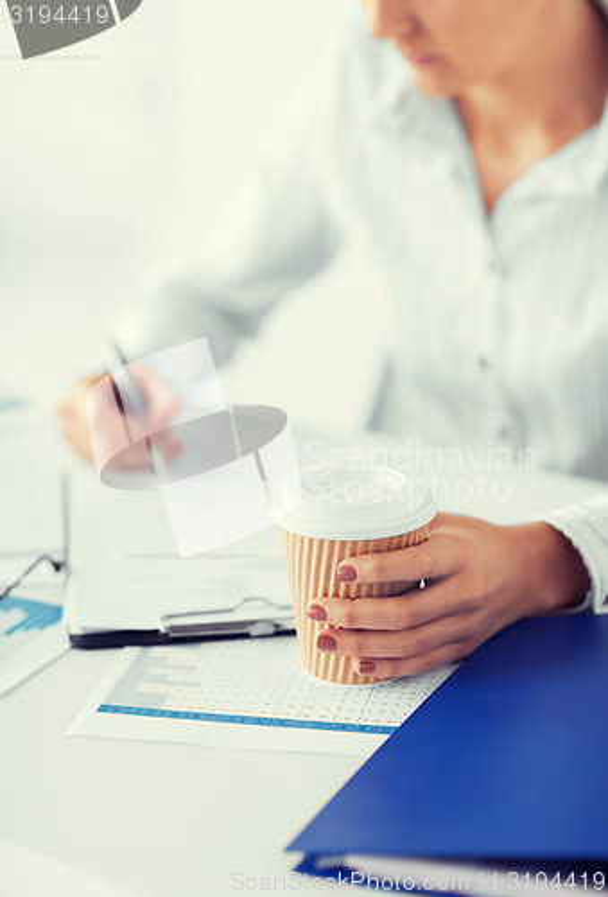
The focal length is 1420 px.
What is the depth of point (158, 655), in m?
0.847
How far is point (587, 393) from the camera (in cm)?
132.3
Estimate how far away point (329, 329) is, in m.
1.661
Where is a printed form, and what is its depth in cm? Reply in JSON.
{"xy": [248, 700], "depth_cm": 79.4}
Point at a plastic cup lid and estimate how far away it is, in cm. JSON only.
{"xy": [356, 505], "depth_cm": 77.1}
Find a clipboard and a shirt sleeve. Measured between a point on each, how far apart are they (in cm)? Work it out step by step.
Clipboard: at (176, 600), depth ≈ 88.0 cm
Shirt sleeve: at (250, 237), depth ≈ 142.4 cm
Difference across the image ≈ 30.6 cm
Depth difference = 142.4 - 88.0 = 54.4 cm
Distance = √(difference across the image² + depth difference²) = √(30.6² + 54.4²) = 62.4 cm
